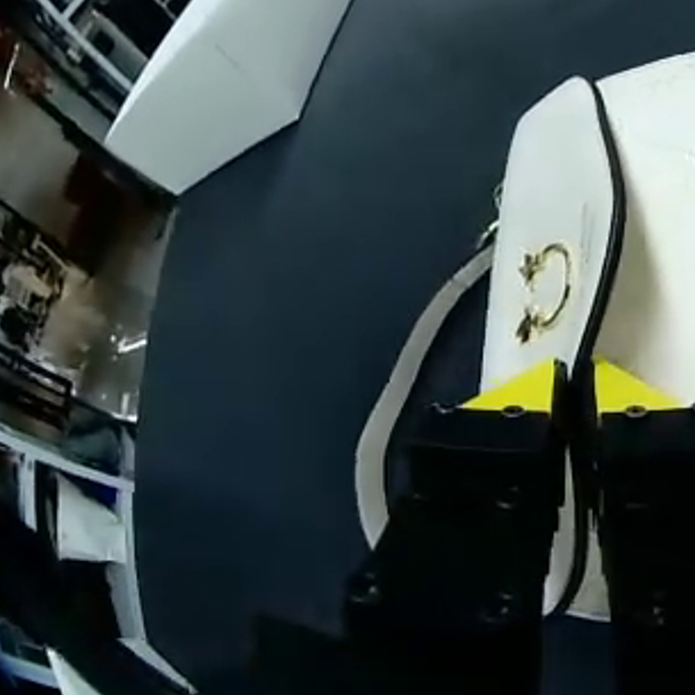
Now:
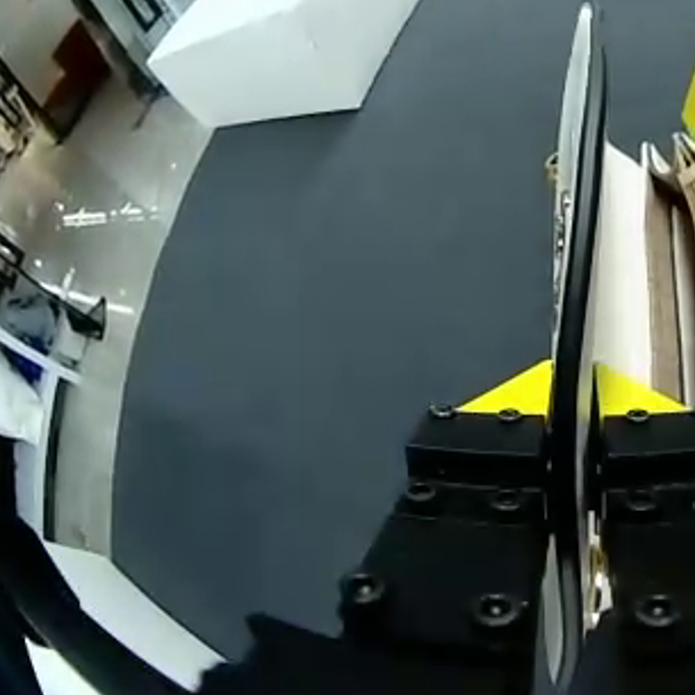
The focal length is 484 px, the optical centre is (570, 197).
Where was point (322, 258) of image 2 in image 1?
[278, 275]
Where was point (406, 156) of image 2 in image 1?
[346, 145]
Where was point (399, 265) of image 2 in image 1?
[347, 256]
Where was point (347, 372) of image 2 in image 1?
[309, 390]
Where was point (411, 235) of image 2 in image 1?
[355, 221]
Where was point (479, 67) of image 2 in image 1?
[408, 37]
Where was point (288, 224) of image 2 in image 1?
[248, 253]
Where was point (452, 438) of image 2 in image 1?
on the gripper
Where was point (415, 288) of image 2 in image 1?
[363, 275]
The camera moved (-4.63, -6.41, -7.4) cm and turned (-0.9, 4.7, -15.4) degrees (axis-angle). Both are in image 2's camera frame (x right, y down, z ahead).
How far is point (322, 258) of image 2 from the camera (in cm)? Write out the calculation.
Match in image 1: (278, 275)
Lens distortion: too large to triangulate
Depth: about 38.3 cm
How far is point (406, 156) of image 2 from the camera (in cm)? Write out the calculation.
Match in image 1: (346, 145)
Lens distortion: too large to triangulate
Depth: about 43.2 cm
